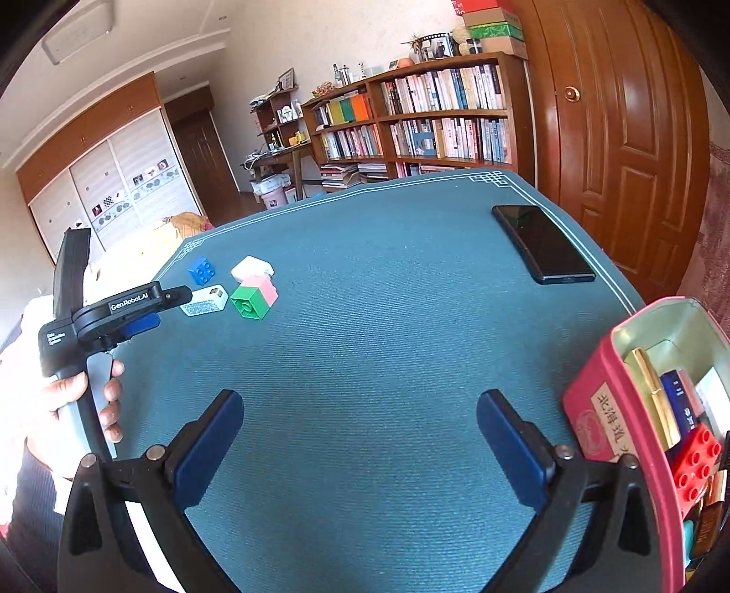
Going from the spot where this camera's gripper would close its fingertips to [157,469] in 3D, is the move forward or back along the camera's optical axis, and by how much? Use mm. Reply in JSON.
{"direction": "back", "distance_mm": 75}

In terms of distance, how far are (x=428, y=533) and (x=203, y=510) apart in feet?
0.526

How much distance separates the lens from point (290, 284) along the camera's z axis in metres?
0.328

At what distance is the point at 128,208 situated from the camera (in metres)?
2.501

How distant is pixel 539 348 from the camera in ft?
0.599

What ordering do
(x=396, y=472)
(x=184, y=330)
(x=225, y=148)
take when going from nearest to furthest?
1. (x=396, y=472)
2. (x=184, y=330)
3. (x=225, y=148)

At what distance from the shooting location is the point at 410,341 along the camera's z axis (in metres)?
0.223

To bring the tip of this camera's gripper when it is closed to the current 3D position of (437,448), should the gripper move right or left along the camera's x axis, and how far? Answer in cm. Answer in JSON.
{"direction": "right", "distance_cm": 4.8}

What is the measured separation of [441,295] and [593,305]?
152 mm

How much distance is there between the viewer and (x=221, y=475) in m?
0.169

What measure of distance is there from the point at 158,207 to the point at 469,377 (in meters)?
4.008

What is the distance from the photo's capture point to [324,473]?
161mm

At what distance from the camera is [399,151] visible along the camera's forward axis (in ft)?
4.660

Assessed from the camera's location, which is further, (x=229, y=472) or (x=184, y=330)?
(x=184, y=330)

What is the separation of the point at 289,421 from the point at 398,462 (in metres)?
0.088

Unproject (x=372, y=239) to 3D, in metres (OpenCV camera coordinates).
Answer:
(0.016, -0.095, 0.360)

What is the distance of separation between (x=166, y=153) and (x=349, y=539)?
13.556ft

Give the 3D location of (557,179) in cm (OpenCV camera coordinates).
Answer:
(90.4, -60.5, 94.0)

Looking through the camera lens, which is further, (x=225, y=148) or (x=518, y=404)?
(x=225, y=148)

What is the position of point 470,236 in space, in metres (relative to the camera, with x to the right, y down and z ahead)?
(0.134, -0.090, 0.312)

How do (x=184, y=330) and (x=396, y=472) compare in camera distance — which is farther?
(x=184, y=330)

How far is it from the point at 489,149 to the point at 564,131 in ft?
1.260

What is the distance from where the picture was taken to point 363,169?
169.9 cm

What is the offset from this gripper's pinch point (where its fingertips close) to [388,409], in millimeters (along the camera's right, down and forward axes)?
(19, 31, 56)

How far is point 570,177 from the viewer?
2.877 ft

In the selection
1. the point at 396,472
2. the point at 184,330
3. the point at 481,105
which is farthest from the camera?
the point at 481,105

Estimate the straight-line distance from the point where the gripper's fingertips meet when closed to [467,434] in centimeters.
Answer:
8.3
